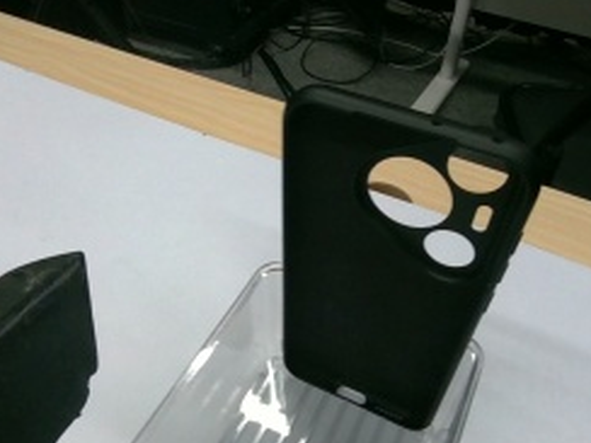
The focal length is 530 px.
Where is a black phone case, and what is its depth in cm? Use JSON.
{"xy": [383, 306], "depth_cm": 20.2}
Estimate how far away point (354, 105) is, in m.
0.15
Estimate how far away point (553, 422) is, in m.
0.26
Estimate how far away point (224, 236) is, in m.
0.34
